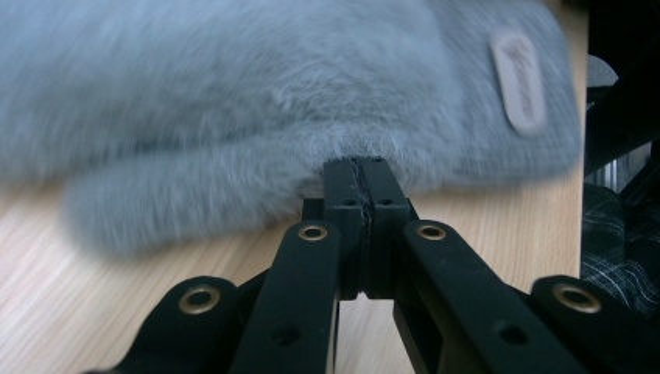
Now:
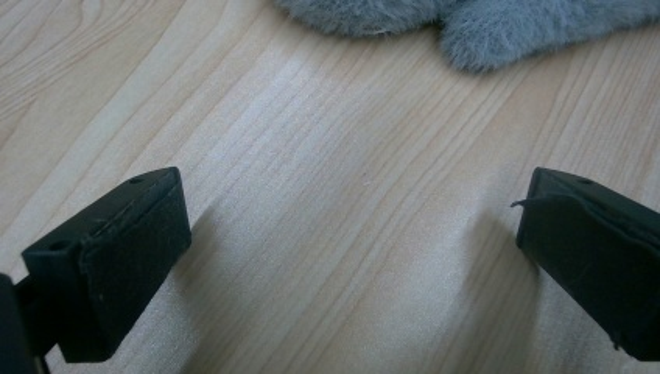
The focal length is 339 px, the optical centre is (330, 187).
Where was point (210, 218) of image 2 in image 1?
out of view
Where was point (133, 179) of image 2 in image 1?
out of view
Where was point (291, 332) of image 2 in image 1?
out of view
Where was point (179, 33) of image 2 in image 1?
out of view
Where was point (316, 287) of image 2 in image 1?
out of view
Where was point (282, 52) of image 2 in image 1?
out of view
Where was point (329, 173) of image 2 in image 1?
out of view
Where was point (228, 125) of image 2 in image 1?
out of view
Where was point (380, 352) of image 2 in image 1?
out of view
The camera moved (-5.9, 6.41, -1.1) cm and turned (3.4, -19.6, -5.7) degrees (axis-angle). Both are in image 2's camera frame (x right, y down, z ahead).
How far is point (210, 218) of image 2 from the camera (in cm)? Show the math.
Same point in image 1: out of view, so can't triangulate
Depth by eye ≈ 9.8 cm
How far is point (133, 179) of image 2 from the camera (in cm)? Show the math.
Same point in image 1: out of view, so can't triangulate
Depth by eye ≈ 7.5 cm
